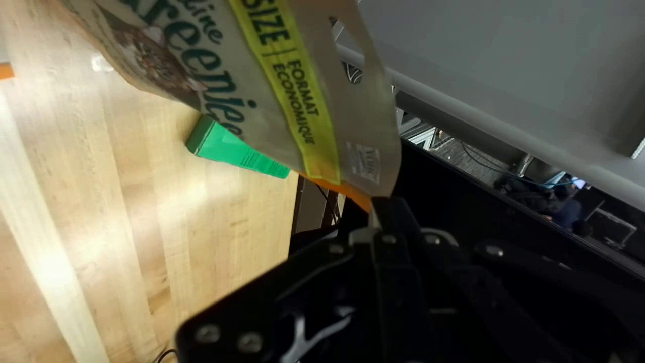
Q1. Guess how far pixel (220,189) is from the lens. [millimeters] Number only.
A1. 405

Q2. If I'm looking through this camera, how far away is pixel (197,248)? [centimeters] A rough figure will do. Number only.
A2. 43

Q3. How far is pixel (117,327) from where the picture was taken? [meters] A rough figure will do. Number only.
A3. 0.41

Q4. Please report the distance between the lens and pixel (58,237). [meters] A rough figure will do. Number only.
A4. 0.31

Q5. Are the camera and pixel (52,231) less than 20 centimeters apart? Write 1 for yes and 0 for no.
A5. 0

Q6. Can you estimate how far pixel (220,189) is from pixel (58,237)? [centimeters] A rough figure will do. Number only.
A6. 15

